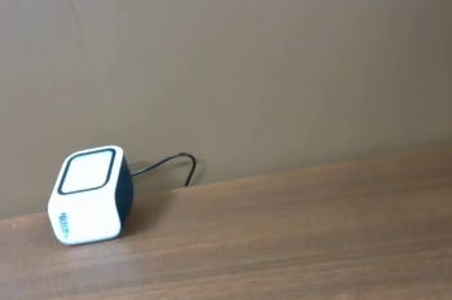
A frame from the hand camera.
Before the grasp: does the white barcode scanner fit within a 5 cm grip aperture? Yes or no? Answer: no
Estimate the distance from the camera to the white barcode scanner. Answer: 52.3 cm or so.
